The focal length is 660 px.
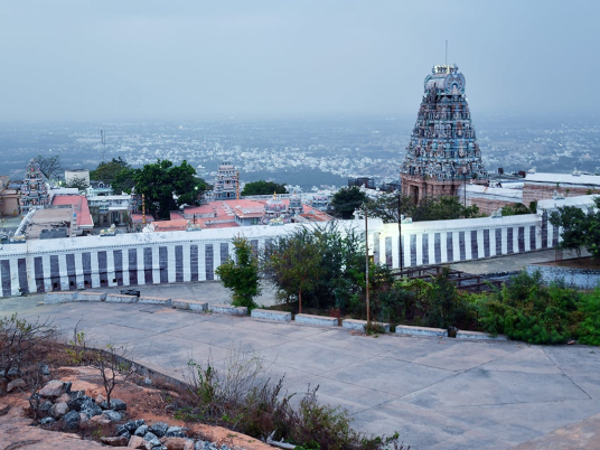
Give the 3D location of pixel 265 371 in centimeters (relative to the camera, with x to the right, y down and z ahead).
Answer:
(-73, 312, 1403)

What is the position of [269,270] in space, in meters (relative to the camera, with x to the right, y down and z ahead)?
(-0.94, 1.39, 20.14)

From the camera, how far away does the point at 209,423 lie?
1042 cm

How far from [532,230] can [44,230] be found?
22.1 meters

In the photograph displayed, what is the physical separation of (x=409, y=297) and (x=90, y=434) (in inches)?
423

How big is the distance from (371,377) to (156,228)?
20770mm

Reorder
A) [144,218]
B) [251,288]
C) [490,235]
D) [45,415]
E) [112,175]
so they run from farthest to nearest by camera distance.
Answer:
[112,175]
[144,218]
[490,235]
[251,288]
[45,415]

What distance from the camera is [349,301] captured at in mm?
19837

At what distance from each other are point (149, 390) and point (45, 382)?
188 cm

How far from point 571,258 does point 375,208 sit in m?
10.9

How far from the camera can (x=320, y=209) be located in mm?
45983

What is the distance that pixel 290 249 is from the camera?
19.8 meters

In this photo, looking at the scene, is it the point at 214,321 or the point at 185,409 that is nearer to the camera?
the point at 185,409

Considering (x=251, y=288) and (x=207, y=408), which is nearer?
(x=207, y=408)

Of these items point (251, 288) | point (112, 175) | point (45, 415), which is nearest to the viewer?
point (45, 415)

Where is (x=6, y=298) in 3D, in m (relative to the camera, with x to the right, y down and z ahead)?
(-10.58, 2.64, 23.47)

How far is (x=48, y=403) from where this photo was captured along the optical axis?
10449 millimetres

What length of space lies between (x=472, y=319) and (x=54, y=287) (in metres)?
15.4

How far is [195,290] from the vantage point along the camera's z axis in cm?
2470

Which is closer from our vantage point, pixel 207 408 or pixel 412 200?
pixel 207 408

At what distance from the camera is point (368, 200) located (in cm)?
4286

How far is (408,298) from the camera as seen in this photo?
1850 cm

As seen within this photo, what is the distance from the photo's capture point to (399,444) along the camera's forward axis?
33.7ft
